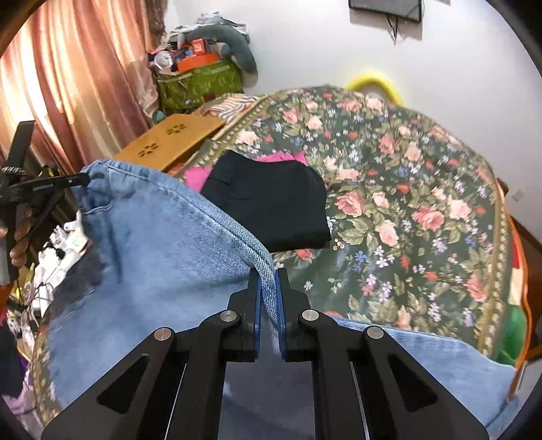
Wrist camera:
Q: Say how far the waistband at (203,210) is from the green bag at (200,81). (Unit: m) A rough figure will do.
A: About 1.40 meters
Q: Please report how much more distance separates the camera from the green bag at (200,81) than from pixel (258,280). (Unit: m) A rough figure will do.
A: About 1.00 meters
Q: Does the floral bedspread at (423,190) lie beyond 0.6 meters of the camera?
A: No
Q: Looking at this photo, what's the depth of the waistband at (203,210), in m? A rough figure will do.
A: About 0.14 meters
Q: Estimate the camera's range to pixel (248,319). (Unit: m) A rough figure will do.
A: About 0.08 meters
